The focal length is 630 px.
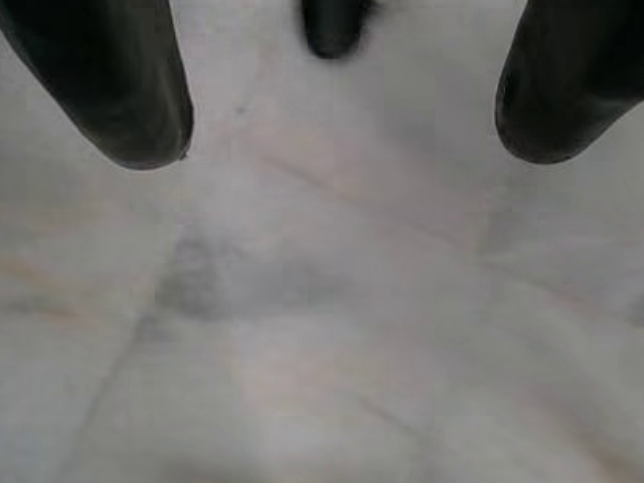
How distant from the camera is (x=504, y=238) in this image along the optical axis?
2.074ft

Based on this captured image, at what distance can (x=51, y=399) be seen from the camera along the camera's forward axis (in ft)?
2.126

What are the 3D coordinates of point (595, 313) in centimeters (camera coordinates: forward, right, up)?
(64.0, 27.7, -7.2)

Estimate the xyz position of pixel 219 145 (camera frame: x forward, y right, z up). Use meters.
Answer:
(0.623, -0.101, 0.094)

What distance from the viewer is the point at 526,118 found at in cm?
9.2

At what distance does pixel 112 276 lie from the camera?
635mm

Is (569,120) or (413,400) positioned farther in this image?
(413,400)

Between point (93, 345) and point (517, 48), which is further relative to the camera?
point (93, 345)

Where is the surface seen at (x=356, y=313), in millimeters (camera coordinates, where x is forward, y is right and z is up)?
(637, 35, -71)

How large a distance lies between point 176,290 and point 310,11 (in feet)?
0.984

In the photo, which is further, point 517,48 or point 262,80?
point 262,80

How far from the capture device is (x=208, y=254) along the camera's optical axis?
24.75 inches

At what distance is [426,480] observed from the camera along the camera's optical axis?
2.154 ft

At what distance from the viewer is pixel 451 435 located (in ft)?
2.139

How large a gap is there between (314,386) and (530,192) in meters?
0.290

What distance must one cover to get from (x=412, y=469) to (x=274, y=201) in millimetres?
304

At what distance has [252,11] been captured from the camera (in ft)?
1.967

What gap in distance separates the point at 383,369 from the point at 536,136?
0.569 meters

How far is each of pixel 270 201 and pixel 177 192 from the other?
92mm

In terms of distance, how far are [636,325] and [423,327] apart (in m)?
0.218

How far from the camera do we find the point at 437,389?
0.647 m
